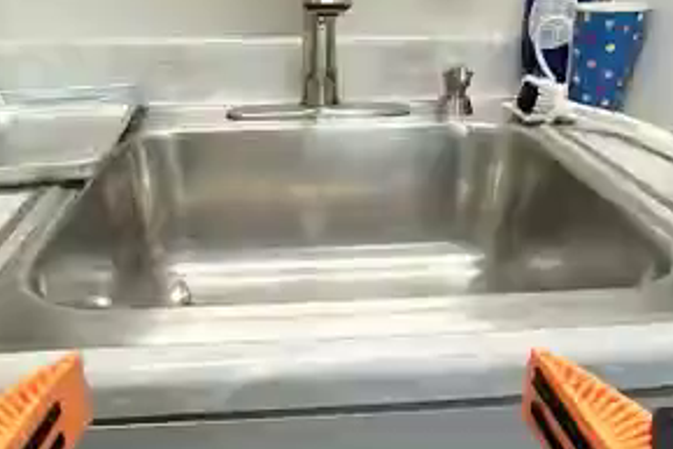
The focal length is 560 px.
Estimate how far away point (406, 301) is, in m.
0.405
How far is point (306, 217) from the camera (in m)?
0.798
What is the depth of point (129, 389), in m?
0.346
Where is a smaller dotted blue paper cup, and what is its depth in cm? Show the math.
Pixel: (613, 29)
Edge pixels: (597, 106), (616, 1)
Size in pixels = sqrt((616 - 597)^2 + (106 - 1)^2) = 107 px
Real size: about 13.0 cm
Distance from the camera = focal length * real size / size in pixels = 560 * 13.0 / 107 = 68.0 cm
